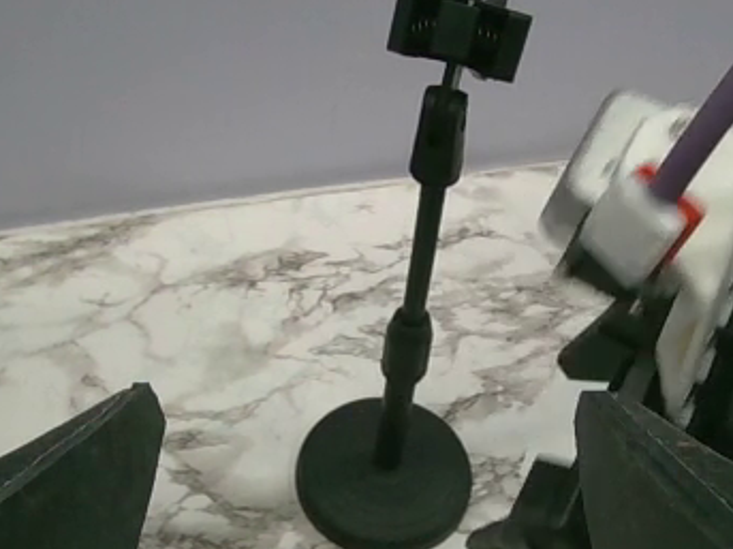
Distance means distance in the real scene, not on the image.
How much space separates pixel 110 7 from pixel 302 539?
1.207 feet

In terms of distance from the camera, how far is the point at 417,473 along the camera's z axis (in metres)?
0.507

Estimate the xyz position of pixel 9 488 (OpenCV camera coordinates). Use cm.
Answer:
(-4.1, 2.5, 9.8)

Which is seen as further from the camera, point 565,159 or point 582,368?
point 565,159

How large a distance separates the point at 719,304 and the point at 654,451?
11.9cm

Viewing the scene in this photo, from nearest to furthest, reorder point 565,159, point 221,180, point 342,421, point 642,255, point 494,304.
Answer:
point 642,255 → point 342,421 → point 494,304 → point 221,180 → point 565,159

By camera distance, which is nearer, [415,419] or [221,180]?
[415,419]

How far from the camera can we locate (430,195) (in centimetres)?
36.0

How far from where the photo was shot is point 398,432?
0.481 metres

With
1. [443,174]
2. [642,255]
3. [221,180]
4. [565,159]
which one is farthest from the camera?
[565,159]

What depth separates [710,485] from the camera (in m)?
0.094

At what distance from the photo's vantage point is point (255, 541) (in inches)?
19.19

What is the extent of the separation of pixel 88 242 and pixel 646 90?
1.670ft

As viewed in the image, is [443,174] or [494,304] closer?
[443,174]

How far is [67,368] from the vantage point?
0.566m

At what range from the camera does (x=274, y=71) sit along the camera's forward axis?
64.4 centimetres

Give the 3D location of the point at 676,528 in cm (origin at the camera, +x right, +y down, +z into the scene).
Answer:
(3.7, 3.0, 9.6)

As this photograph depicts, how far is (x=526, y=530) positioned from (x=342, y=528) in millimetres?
282

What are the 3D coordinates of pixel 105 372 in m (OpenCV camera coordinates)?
(-0.174, 0.066, 0.566)

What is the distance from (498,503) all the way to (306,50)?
358 millimetres

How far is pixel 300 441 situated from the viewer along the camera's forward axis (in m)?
0.540

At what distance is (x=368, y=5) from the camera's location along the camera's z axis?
62.8 centimetres

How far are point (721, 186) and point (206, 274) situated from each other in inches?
19.14
